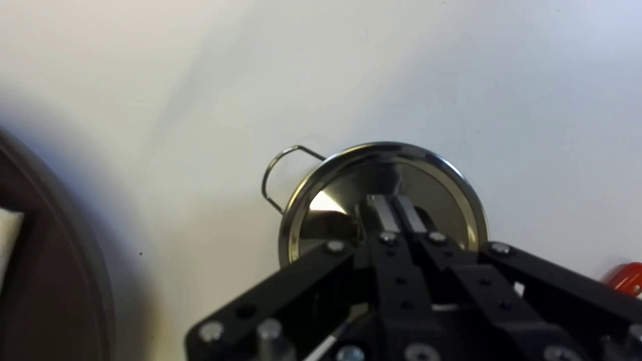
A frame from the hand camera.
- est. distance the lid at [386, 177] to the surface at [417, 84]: 7.4cm.
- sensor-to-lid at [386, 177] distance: 19.8cm.
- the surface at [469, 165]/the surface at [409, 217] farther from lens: The surface at [469, 165].
